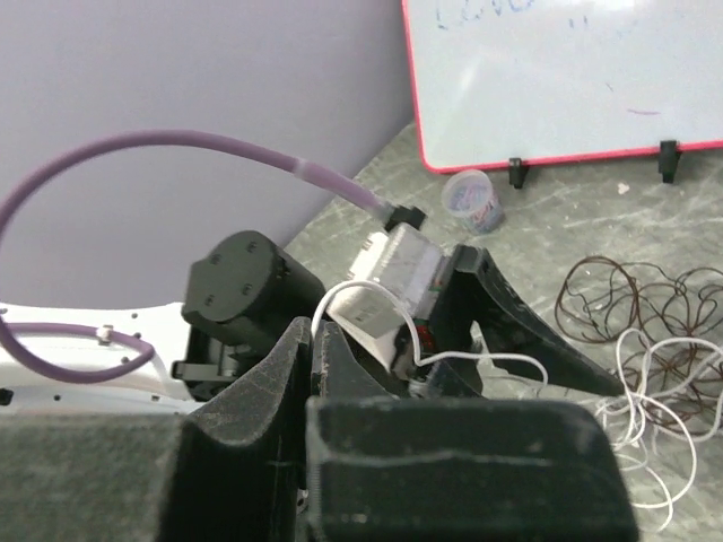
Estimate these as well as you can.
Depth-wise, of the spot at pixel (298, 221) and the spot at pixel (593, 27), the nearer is the spot at pixel (593, 27).
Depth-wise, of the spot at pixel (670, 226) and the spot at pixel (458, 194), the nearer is the spot at pixel (670, 226).
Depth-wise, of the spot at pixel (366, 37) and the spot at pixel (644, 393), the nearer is the spot at pixel (644, 393).
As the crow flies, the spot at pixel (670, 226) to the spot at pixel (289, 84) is 47.5 centimeters.
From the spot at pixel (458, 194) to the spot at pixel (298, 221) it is 29.6 centimeters.
